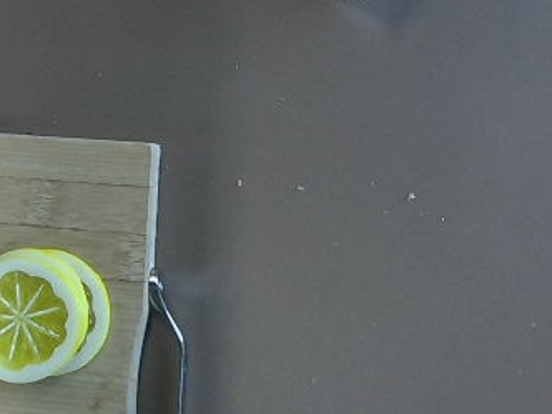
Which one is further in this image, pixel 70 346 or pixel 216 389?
pixel 216 389

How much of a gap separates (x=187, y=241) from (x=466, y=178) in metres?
0.135

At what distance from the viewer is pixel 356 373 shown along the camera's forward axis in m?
0.376

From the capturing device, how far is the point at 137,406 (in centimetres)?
37.3

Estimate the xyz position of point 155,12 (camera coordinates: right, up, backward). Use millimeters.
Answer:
(-58, 94, -364)

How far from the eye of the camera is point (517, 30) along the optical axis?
35.9 centimetres

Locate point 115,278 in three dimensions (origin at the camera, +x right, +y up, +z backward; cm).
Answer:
(-7.5, -3.3, -36.0)

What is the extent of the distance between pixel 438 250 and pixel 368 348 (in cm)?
5.7

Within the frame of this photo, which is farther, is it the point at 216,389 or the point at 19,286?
the point at 216,389

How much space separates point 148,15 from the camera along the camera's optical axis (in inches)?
14.35

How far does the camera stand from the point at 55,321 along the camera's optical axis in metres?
0.350

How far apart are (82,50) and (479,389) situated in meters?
0.249

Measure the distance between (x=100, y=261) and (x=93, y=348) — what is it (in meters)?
0.040

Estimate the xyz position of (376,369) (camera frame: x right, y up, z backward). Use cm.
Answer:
(4.7, -7.7, -37.5)

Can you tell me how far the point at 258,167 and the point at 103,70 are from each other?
0.293ft

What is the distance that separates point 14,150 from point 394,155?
0.181 metres

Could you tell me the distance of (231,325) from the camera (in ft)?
1.233

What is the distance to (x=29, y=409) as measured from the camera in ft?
1.203

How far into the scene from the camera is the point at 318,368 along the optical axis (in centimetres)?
37.6

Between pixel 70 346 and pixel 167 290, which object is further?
pixel 167 290

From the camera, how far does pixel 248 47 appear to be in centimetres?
36.4
